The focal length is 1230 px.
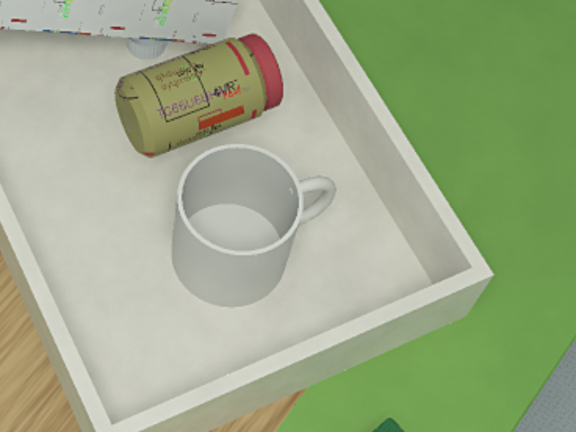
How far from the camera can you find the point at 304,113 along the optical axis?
101.0cm

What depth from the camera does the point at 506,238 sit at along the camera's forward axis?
3.231 ft

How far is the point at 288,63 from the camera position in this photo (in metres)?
1.031

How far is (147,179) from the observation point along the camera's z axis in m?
0.963

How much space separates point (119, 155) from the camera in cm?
97.0

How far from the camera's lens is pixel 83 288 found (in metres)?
0.913

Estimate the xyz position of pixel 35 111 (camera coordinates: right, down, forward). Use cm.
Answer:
(-20.3, -8.4, 97.8)

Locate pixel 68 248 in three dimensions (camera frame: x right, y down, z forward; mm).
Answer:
(-167, 25, 927)

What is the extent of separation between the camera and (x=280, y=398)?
35.27 inches

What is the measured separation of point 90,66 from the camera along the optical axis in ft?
3.296

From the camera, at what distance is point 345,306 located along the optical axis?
93.6 centimetres
